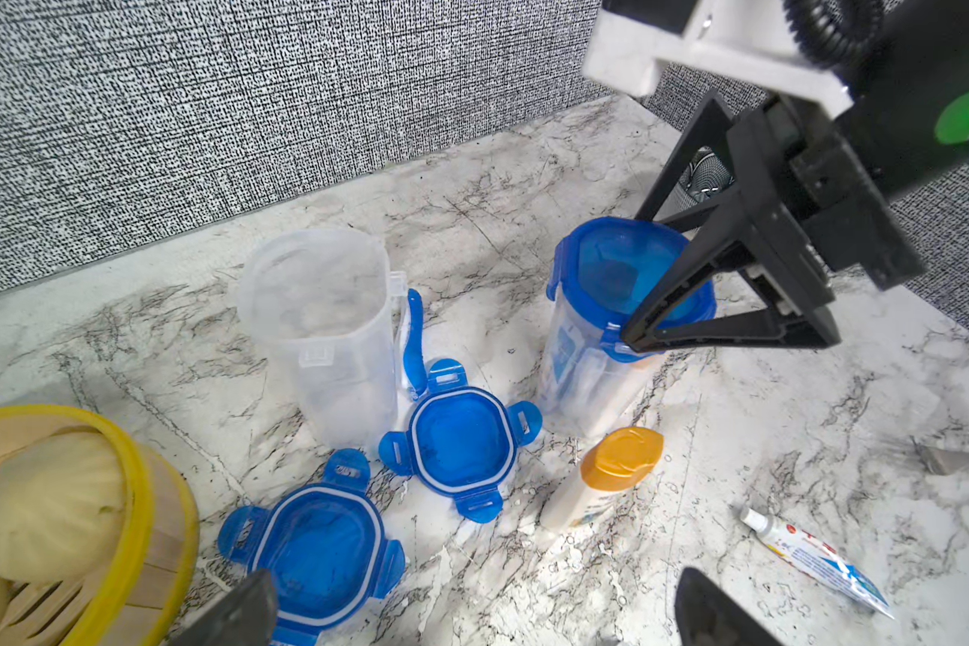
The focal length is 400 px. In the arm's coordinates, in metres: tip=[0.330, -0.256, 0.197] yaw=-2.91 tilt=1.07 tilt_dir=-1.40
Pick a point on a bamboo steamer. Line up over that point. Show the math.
Bamboo steamer: at (80, 631)
Spot straight below the gripper: (435, 628)
Gap right in the image ≈ -0.166 m
Gap up in the image ≈ -0.003 m
Image right, in the arm's axes = (cos(yaw), sin(yaw)) = (cos(-2.91), sin(-2.91)) = (-0.973, -0.230)
Image up, in the arm's axes = (-sin(yaw), cos(yaw)) = (0.230, -0.973)
Move = gap right × image right + gap up × image up = -0.166 × (-0.973, -0.230) + (-0.003) × (0.230, -0.973) = (0.161, 0.041) m
Goal = tip + move = (0.330, -0.256) + (0.161, 0.041) = (0.491, -0.215) m
Distance to move = √(0.161² + 0.041²) = 0.166 m
Lined up to begin with (within 0.02 m)? 0.166 ≥ 0.02, so no
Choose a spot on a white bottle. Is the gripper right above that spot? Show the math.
White bottle: at (619, 461)
Spot straight below the gripper: (435, 628)
Gap right in the image ≈ 0.082 m
Gap up in the image ≈ 0.060 m
Image right, in the arm's axes = (cos(yaw), sin(yaw)) = (cos(-2.91), sin(-2.91)) = (-0.973, -0.230)
Image up, in the arm's axes = (-sin(yaw), cos(yaw)) = (0.230, -0.973)
Move = gap right × image right + gap up × image up = 0.082 × (-0.973, -0.230) + 0.060 × (0.230, -0.973) = (-0.066, -0.077) m
Goal = tip + move = (0.330, -0.256) + (-0.066, -0.077) = (0.264, -0.333) m
Distance to move = √((-0.066)² + (-0.077)²) = 0.101 m
Lined up (within 0.02 m)? 0.101 ≥ 0.02, so no
